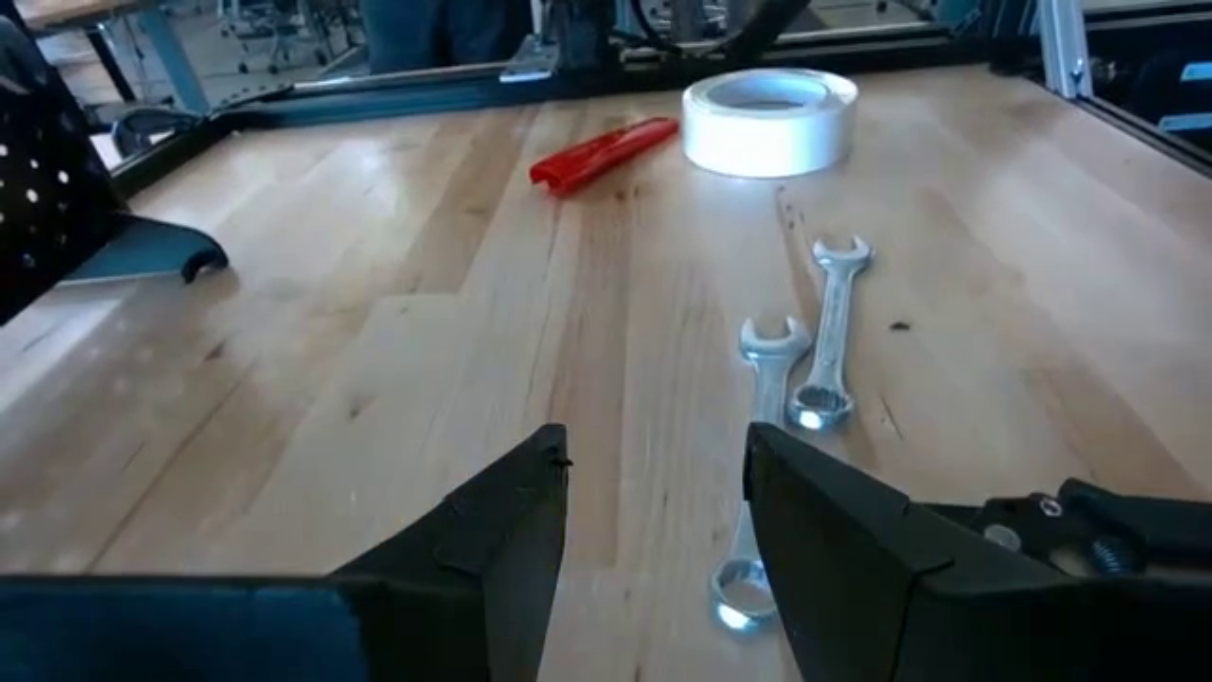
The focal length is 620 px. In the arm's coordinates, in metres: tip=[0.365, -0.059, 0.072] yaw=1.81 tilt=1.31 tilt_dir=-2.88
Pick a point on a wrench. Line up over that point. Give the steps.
Wrench: pixel (743, 597)
Spot straight below the gripper: (683, 679)
Offset right in the picture ~ 0.018 m
Offset up in the picture ~ 0.020 m
Picture right, in the arm's axes = (cos(yaw), sin(yaw)) = (cos(1.81), sin(1.81)) = (-0.237, 0.972)
Picture up, in the arm's axes = (-sin(yaw), cos(yaw)) = (-0.972, -0.237)
Move = offset right * picture right + offset up * picture up = 0.018 * (-0.237, 0.972) + 0.020 * (-0.972, -0.237) = (-0.024, 0.013) m
New position = tip + move = (0.365, -0.059) + (-0.024, 0.013) = (0.341, -0.046) m
Length of the move = sqrt((-0.024)**2 + 0.013**2) = 0.027 m
Lined up already (within 0.02 m)? 0.027 >= 0.02, so no
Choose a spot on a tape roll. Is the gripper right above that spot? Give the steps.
Tape roll: pixel (767, 116)
Spot straight below the gripper: (683, 679)
Offset right in the picture ~ 0.083 m
Offset up in the picture ~ 0.307 m
Picture right, in the arm's axes = (cos(yaw), sin(yaw)) = (cos(1.81), sin(1.81)) = (-0.237, 0.972)
Picture up, in the arm's axes = (-sin(yaw), cos(yaw)) = (-0.972, -0.237)
Move = offset right * picture right + offset up * picture up = 0.083 * (-0.237, 0.972) + 0.307 * (-0.972, -0.237) = (-0.318, 0.008) m
New position = tip + move = (0.365, -0.059) + (-0.318, 0.008) = (0.047, -0.051) m
Length of the move = sqrt((-0.318)**2 + 0.008**2) = 0.318 m
Lined up (within 0.02 m)? 0.318 >= 0.02, so no
